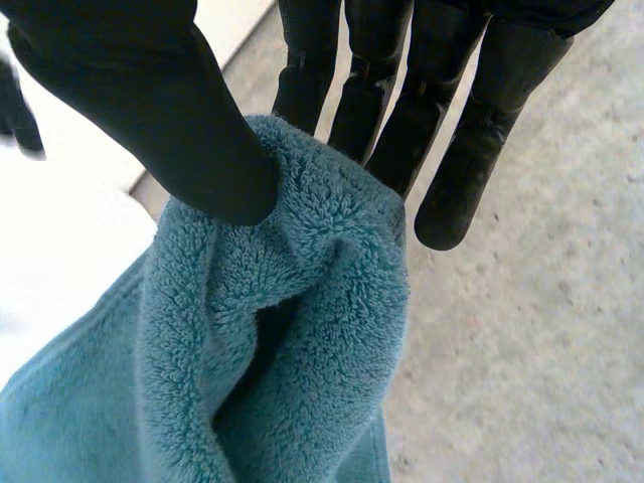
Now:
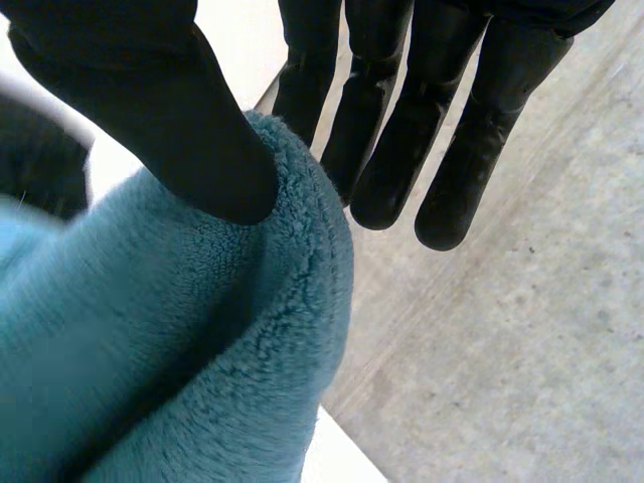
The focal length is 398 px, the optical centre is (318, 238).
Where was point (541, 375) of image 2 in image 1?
[496, 348]
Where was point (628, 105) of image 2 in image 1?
[608, 68]
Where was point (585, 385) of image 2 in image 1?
[539, 359]
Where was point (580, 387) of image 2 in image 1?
[534, 361]
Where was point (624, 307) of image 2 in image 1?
[586, 278]
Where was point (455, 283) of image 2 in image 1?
[415, 249]
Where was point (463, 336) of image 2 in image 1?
[419, 304]
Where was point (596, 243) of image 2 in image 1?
[563, 210]
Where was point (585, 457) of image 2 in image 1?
[532, 432]
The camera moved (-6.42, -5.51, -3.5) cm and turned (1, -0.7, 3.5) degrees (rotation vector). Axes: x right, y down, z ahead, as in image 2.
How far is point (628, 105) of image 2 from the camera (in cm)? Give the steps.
In image 1: (608, 68)
Lens distortion: small
Corrected for the turn = (608, 68) rotated by (-1, 0.7, -3.5) degrees = (602, 57)
Parallax in y = 57 - 105 = -48 px
Pixels from centre = 57 - 238 = -181 px
Depth = (focal length * move down - pixels from centre * move ahead) / parallax = (398 * (-5.51) - (-181) * (-3.5)) / (-48) = (-2192.98 - 633.5) / (-48) = -2826.48 / (-48) = 58.9 cm
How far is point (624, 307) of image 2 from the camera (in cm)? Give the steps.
In image 1: (586, 278)
Lens distortion: small
Corrected for the turn = (586, 278) rotated by (-1, 0.7, -3.5) degrees = (596, 269)
Parallax in y = 269 - 307 = -38 px
Pixels from centre = 269 - 238 = 31 px
Depth = (focal length * move down - pixels from centre * move ahead) / parallax = (398 * (-5.51) - 31 * (-3.5)) / (-38) = (-2192.98 - (-108.5)) / (-38) = -2084.48 / (-38) = 54.9 cm
